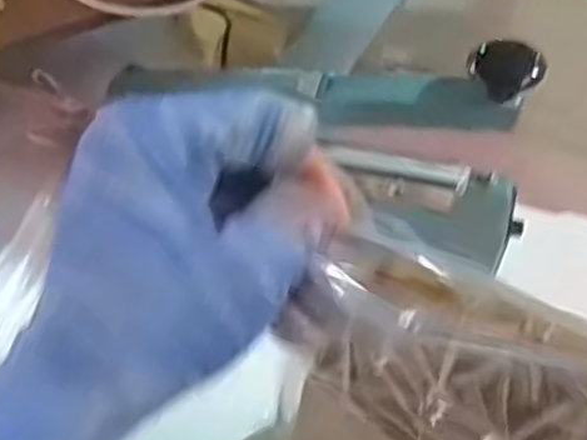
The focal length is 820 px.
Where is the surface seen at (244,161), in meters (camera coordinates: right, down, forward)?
(-0.013, -0.016, 0.228)

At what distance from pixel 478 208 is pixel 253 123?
382 millimetres

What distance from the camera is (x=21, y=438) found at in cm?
21.0

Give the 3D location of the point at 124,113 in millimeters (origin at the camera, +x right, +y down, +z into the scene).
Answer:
(-45, -28, 221)

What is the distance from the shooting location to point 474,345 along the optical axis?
29.1cm

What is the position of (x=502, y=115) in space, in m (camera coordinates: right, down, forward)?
(0.132, -0.065, 0.521)

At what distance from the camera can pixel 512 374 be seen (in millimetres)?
288

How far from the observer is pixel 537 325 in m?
0.298

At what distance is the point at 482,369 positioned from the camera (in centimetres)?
28.9

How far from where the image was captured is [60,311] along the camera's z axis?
0.214 meters

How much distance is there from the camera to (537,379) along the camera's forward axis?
0.288 meters

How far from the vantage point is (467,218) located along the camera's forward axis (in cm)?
58.1

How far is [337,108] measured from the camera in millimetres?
535
